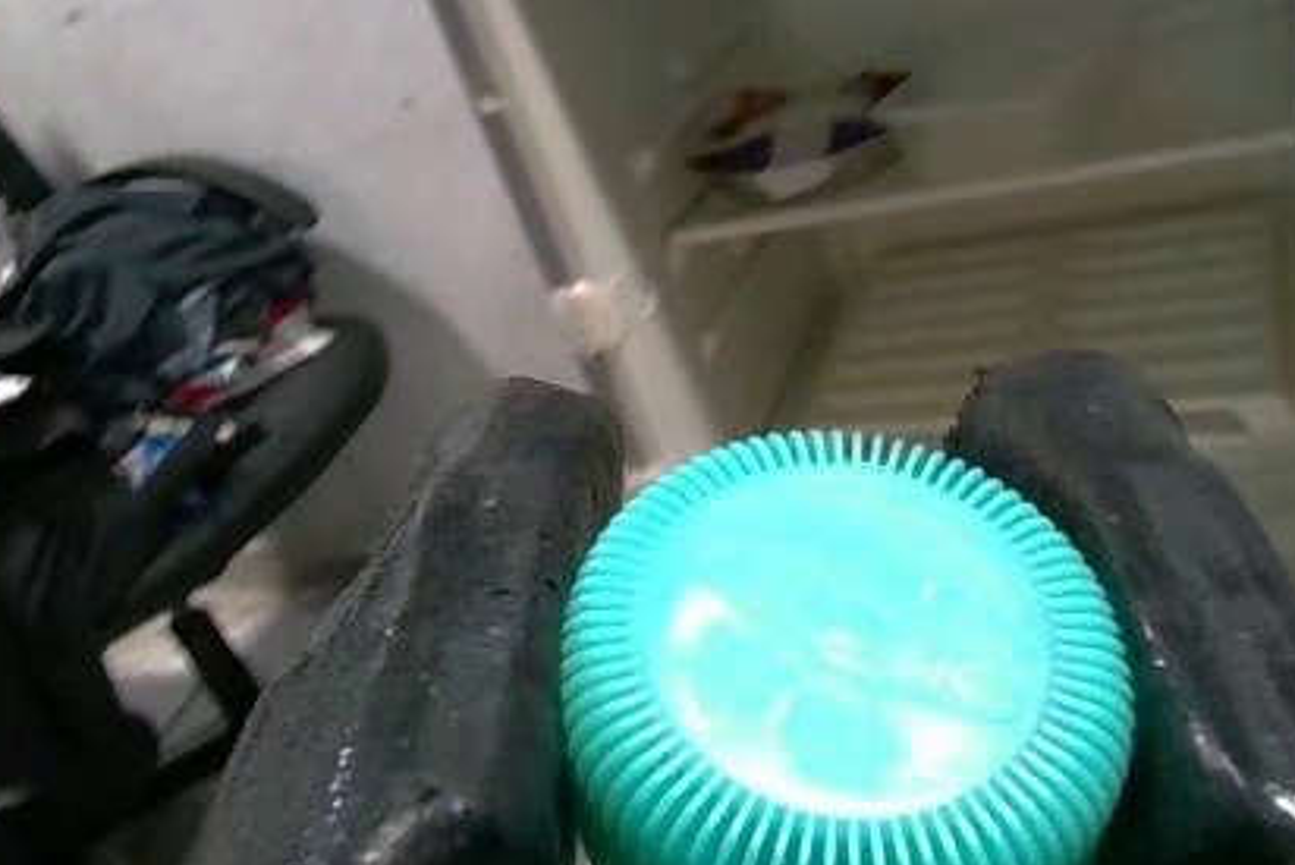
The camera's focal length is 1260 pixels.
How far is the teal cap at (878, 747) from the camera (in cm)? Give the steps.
Actual size ≈ 3.0 cm
Opposite edges: (567, 747), (1133, 747)
Size in pixels = 1133 − 567 = 566 px
Depth = focal length × actual size ÷ size in pixels = 1260 × 3.0 ÷ 566 = 6.7 cm
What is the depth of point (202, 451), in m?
1.06
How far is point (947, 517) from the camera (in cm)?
7.4
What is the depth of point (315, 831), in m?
0.06
